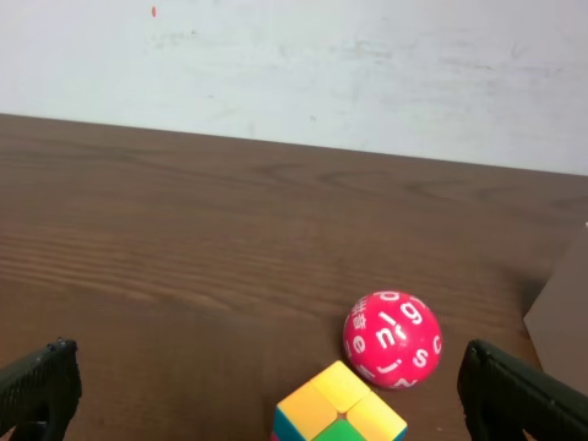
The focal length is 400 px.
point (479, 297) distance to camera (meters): 0.376
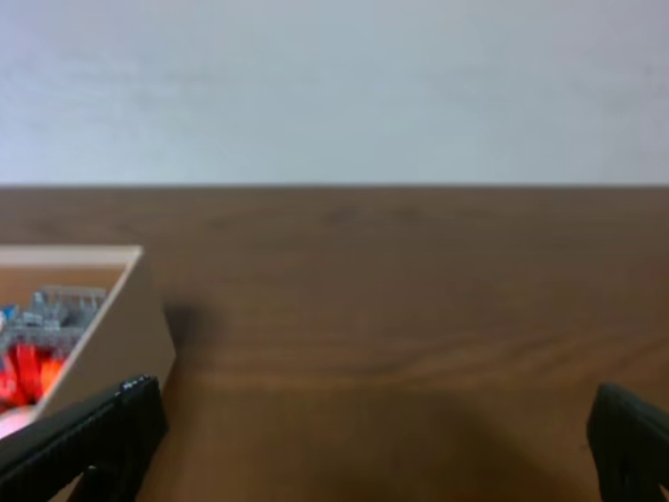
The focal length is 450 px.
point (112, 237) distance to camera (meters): 0.517
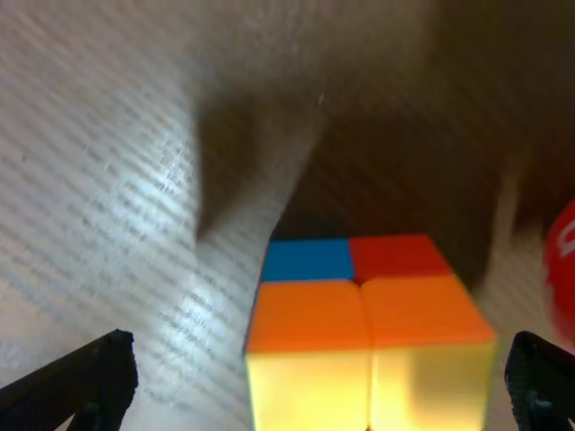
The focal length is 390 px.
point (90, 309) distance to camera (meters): 0.133
